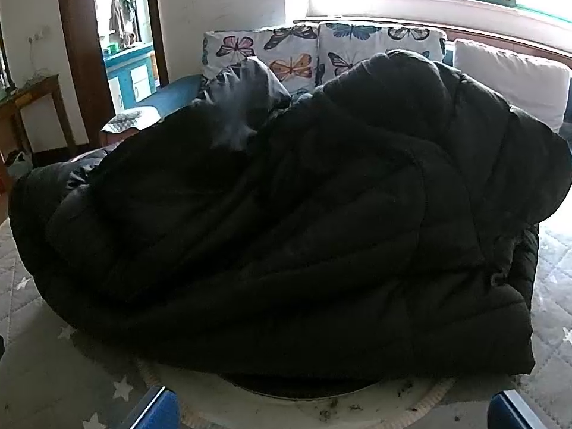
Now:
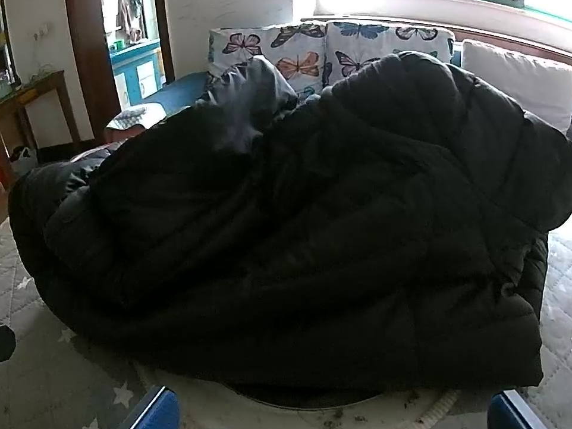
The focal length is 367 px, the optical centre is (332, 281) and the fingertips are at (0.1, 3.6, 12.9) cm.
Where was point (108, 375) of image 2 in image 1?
[108, 372]
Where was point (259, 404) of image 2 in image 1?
[257, 396]
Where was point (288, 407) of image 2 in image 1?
[285, 398]
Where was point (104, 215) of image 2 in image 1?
[106, 212]
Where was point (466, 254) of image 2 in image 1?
[457, 246]
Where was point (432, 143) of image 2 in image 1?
[423, 138]
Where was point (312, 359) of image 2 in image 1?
[308, 350]
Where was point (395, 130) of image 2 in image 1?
[387, 126]
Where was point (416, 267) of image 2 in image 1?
[409, 258]
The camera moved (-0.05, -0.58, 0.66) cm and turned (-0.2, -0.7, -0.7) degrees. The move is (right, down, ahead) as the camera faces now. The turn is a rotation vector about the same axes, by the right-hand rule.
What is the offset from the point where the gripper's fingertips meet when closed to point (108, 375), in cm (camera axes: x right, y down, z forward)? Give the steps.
In image 1: (108, 372)
Lens distortion: too large to triangulate
Depth by eye ≈ 23.1 cm
Right of the camera ≈ -16.8 cm
Down from the camera ≈ 7.0 cm
Offset = (right, down, depth) − fingertips = (-16.8, 7.0, 23.1) − (0.1, 3.6, 12.9) = (-16.9, 3.4, 10.2) cm
Would the fingertips close on that exact spot? no
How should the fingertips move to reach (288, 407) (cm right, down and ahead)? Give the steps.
In image 1: (285, 398)
Lens distortion: too large to triangulate
Depth by eye ≈ 22.1 cm
Right of the camera ≈ -2.8 cm
Down from the camera ≈ 8.0 cm
Offset = (right, down, depth) − fingertips = (-2.8, 8.0, 22.1) − (0.1, 3.6, 12.9) = (-2.9, 4.4, 9.2) cm
Would the fingertips close on that exact spot? no
